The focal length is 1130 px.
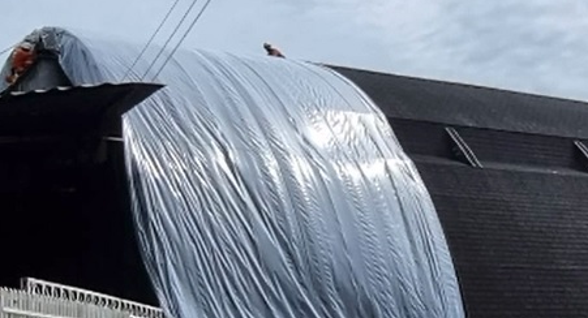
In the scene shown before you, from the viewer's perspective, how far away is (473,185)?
1935 cm

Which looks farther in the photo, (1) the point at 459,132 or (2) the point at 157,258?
(1) the point at 459,132

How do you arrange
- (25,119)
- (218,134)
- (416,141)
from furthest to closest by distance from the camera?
(416,141)
(218,134)
(25,119)

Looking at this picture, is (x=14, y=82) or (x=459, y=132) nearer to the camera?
(x=14, y=82)

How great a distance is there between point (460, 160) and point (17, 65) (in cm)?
780

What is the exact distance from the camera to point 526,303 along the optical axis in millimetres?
18132

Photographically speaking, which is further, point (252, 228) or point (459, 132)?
point (459, 132)

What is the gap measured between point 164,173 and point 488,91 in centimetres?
1057

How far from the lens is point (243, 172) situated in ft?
53.0

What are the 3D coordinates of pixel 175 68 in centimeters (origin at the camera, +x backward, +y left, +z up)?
(-1790, 184, 141)

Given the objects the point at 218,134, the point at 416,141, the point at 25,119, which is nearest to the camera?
the point at 25,119

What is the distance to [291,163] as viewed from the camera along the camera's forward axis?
1681cm

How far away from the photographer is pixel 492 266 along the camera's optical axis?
59.6 feet

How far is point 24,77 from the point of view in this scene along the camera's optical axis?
17259mm

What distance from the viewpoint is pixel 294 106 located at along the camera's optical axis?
18.2 m

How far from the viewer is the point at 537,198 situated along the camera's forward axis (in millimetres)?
20002

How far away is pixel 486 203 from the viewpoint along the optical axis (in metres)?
19.2

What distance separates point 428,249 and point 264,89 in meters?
3.72

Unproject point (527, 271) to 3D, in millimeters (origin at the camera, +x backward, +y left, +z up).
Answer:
(-18504, -3861, -1860)

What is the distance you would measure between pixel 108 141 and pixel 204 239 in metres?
1.77

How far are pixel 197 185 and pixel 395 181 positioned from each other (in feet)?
12.5

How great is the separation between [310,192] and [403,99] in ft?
17.0

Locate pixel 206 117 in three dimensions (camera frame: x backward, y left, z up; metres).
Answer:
(-16.72, 1.27, 0.60)
